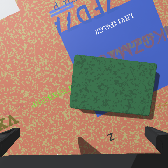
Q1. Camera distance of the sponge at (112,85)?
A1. Somewhere near 0.190 meters.

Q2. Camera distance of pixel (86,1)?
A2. Somewhere near 0.207 meters.

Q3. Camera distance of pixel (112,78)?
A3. Somewhere near 0.189 meters.

